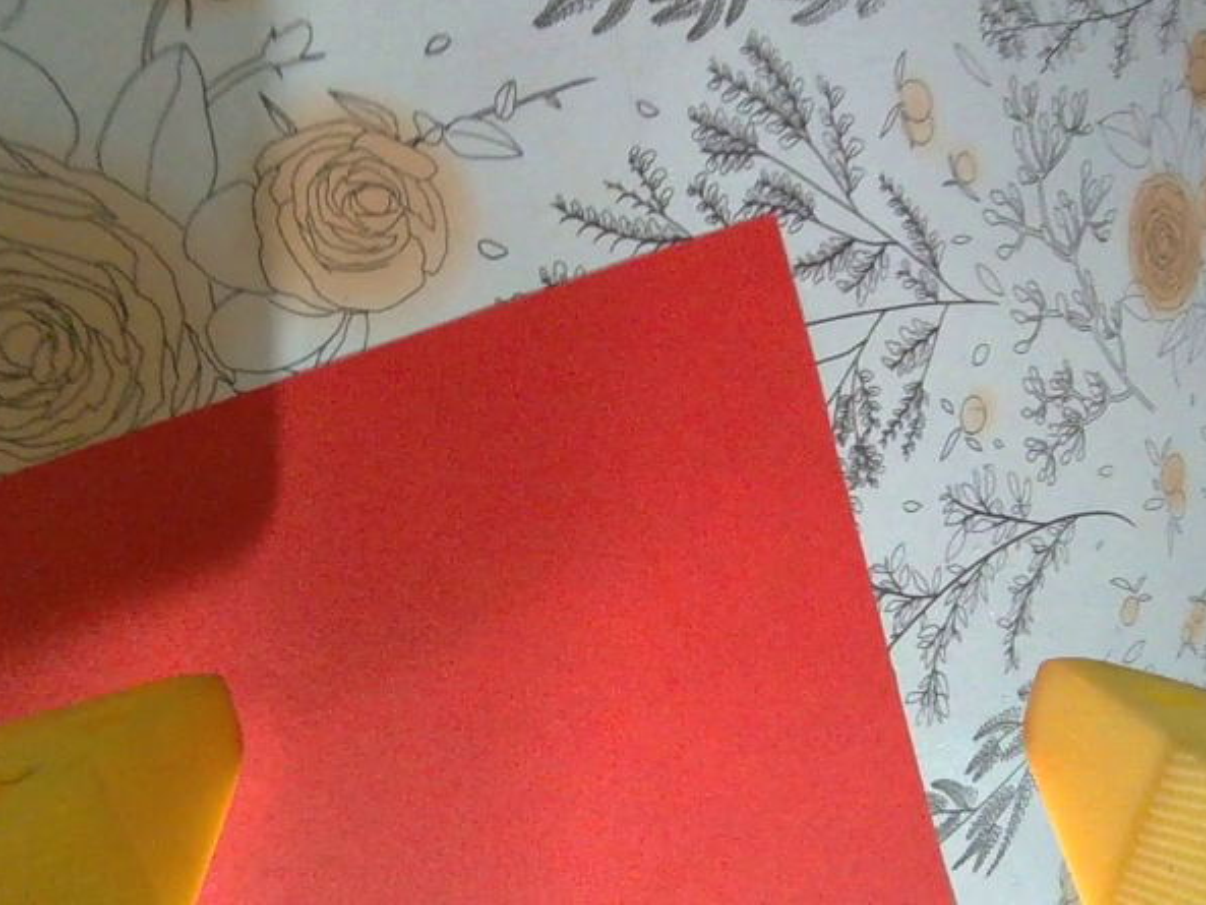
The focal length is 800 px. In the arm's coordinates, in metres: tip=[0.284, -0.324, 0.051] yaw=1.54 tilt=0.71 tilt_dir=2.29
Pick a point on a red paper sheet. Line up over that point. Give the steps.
Red paper sheet: at (515, 570)
Spot straight below the gripper: (512, 643)
Gap right in the picture: about 0.001 m
Gap up in the picture: about 0.011 m
Picture right, in the arm's axes = (cos(yaw), sin(yaw)) = (cos(1.54), sin(1.54)) = (0.031, 1.000)
Picture up, in the arm's axes = (-sin(yaw), cos(yaw)) = (-1.000, 0.031)
Move = gap right * picture right + gap up * picture up = 0.001 * (0.031, 1.000) + 0.011 * (-1.000, 0.031) = (-0.011, 0.001) m
Goal = tip + move = (0.284, -0.324) + (-0.011, 0.001) = (0.273, -0.323) m
Length of the move = sqrt((-0.011)^2 + 0.001^2) = 0.011 m
Lined up already (within 0.02 m)? 0.011 < 0.02, so yes
